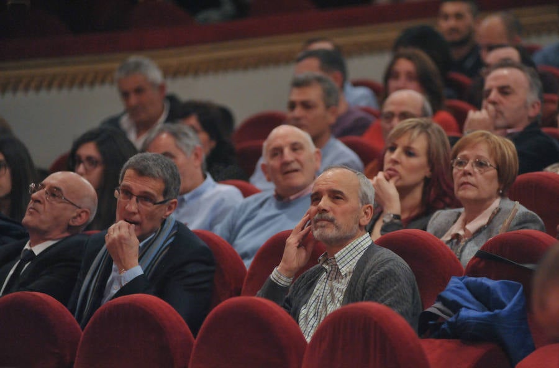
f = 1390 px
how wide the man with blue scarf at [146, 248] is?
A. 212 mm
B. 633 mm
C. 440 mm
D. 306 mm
C. 440 mm

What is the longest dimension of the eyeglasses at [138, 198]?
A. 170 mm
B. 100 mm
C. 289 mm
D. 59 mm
A. 170 mm

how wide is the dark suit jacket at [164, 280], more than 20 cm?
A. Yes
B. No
A. Yes

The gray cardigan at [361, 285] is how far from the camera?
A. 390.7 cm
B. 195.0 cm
A. 390.7 cm

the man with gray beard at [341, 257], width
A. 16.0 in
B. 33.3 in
A. 16.0 in

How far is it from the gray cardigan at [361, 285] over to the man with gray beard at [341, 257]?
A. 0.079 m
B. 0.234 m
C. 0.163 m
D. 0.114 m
C. 0.163 m

